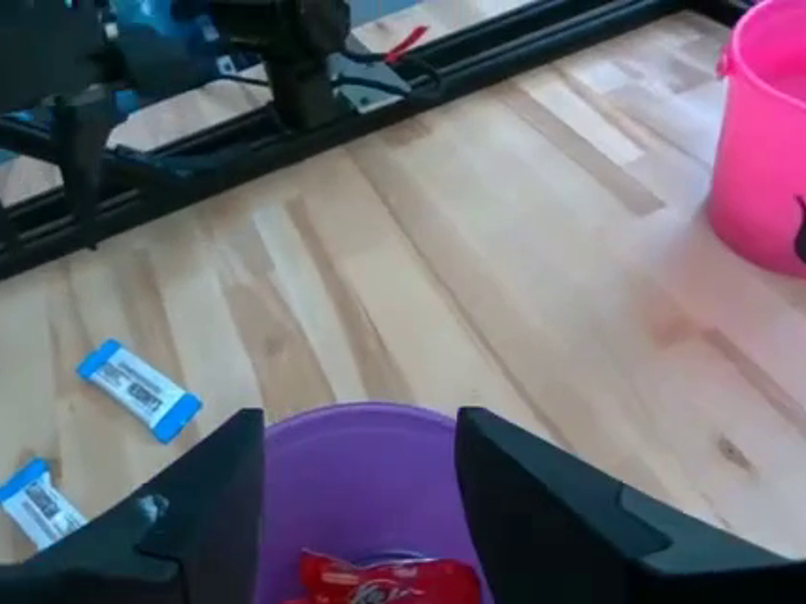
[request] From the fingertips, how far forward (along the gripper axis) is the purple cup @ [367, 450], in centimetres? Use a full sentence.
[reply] Along the gripper's pointing direction, the purple cup @ [367, 450] lies ahead of the fingertips by 11.8cm.
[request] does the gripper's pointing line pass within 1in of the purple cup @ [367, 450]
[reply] Nope.
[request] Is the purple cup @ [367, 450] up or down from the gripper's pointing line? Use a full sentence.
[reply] In the gripper frame, the vertical direction toward the purple cup @ [367, 450] is down.
